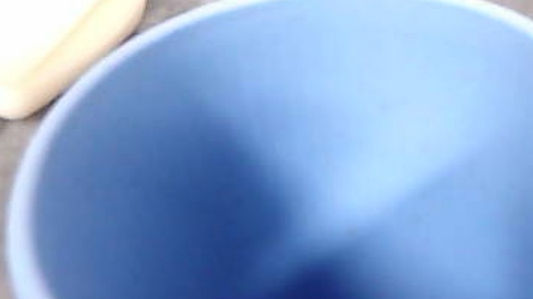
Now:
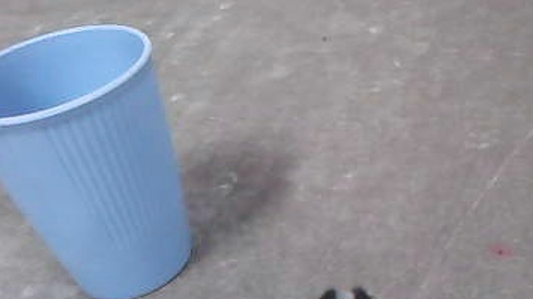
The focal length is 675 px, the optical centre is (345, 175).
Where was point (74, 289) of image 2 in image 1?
out of view
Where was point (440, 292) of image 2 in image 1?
out of view
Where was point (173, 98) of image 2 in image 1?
hidden
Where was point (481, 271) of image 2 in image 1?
out of view
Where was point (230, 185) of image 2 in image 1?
out of view
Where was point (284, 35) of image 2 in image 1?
out of view
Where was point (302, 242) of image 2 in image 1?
out of view
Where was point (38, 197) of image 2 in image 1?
out of view
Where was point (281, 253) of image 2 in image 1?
out of view
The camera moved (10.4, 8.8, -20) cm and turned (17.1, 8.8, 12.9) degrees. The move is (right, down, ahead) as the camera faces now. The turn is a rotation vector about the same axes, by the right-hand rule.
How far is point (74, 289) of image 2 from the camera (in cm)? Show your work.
Match in image 1: out of view, so can't triangulate
Depth ≈ 32.4 cm
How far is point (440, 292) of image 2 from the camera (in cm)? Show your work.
Match in image 1: out of view, so can't triangulate
Depth ≈ 28.6 cm
